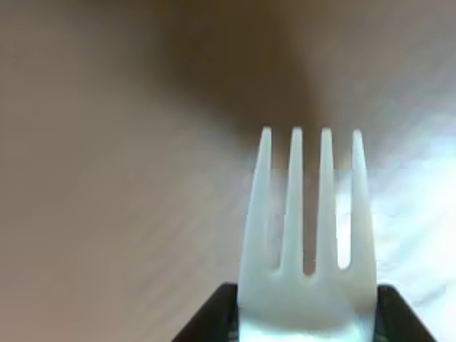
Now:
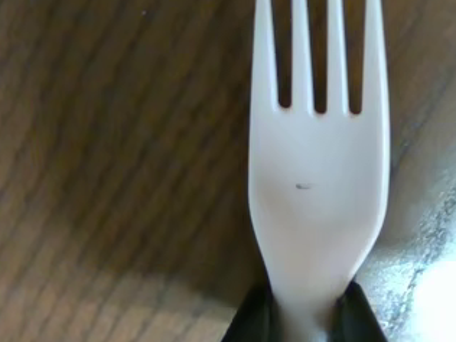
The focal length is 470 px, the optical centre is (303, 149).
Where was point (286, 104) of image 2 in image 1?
moved
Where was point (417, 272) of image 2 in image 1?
out of view
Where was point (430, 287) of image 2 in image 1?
out of view
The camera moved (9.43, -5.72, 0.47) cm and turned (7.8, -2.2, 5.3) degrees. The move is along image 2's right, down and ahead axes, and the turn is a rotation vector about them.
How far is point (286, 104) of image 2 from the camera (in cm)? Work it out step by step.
Same point in image 1: it moved, so can't triangulate
Estimated depth ≈ 8.3 cm
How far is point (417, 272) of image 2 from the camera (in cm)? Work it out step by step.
Same point in image 1: out of view, so can't triangulate
Estimated depth ≈ 9.4 cm
